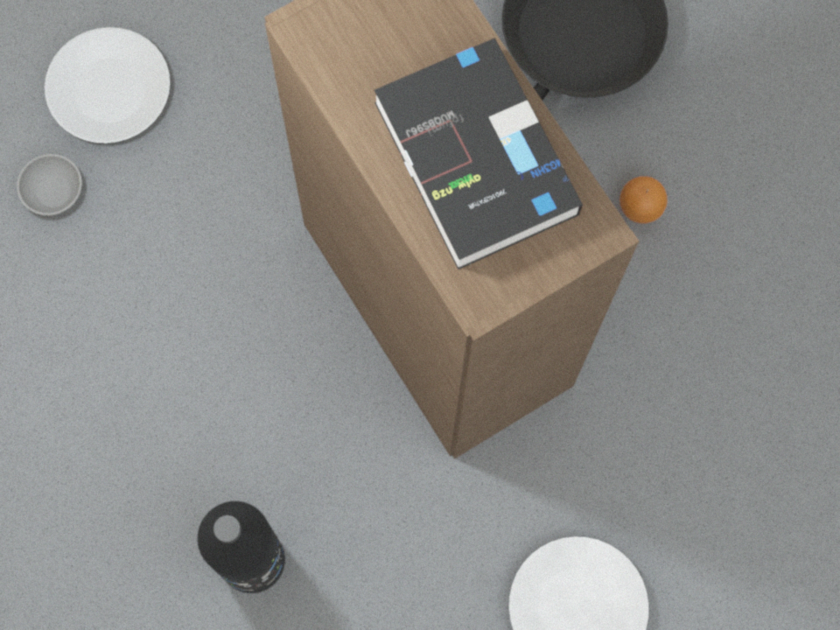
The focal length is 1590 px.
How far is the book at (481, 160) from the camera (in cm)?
159.0
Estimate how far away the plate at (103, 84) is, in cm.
228.2
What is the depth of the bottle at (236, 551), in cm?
188.1
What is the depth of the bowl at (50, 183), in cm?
223.6
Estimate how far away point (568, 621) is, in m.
2.103
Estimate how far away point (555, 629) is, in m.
2.100
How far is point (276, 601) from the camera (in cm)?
211.1
